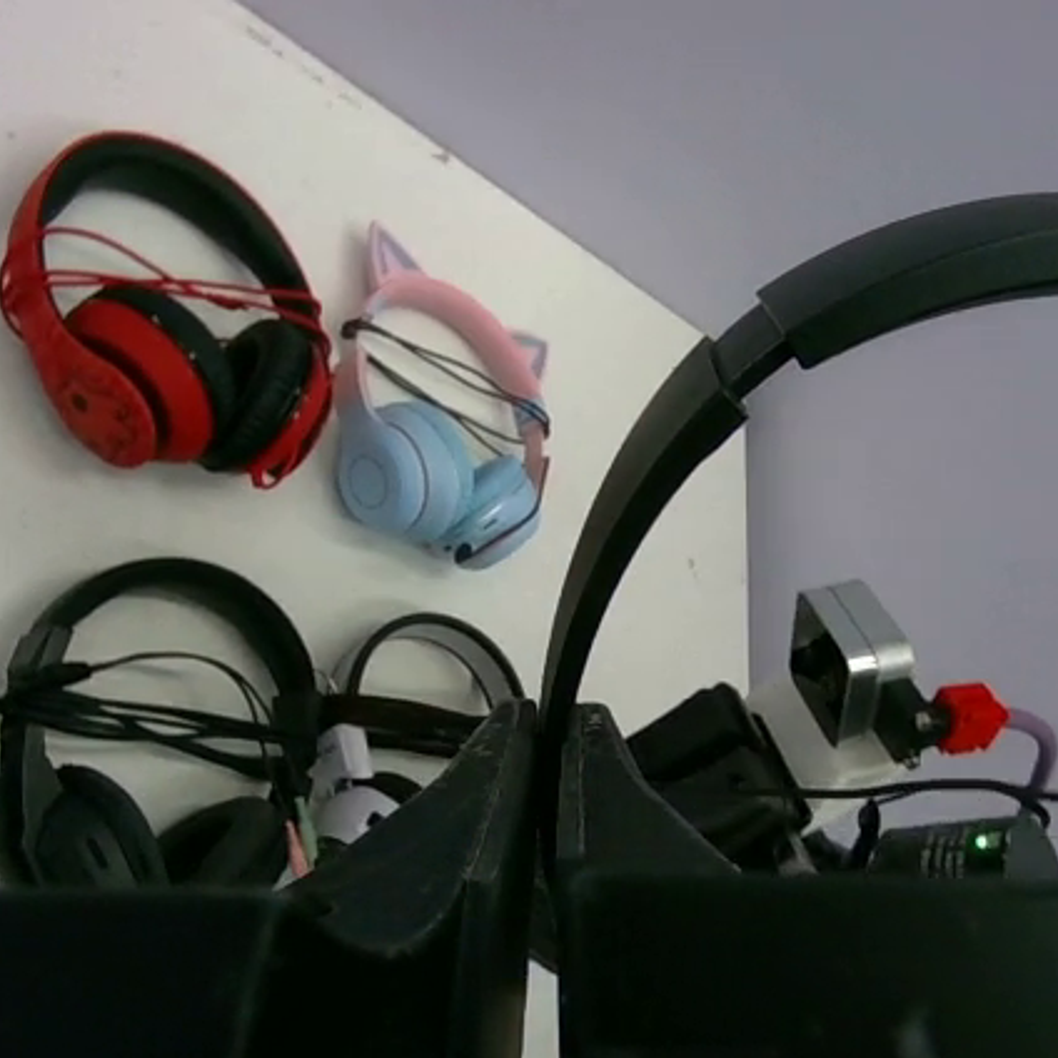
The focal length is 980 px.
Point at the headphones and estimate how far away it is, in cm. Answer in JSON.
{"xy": [140, 380], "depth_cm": 44.8}
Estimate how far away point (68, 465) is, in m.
0.49
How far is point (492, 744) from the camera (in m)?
0.12
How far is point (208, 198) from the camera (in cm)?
53.9
